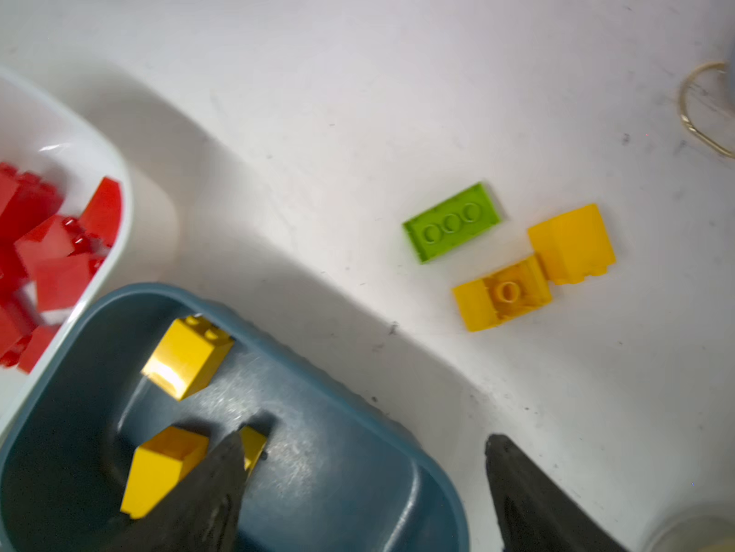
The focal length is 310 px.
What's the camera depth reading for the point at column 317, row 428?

22.3 centimeters

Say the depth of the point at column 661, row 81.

23.9 centimeters

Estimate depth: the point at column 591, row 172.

23.5 centimeters

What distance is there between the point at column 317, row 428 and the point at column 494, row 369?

13.4 centimeters

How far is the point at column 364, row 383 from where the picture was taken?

22.7 centimeters

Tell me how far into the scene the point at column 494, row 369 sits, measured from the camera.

22.7 centimeters

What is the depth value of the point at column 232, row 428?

22.4 centimeters

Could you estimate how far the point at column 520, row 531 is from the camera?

7.8 centimeters

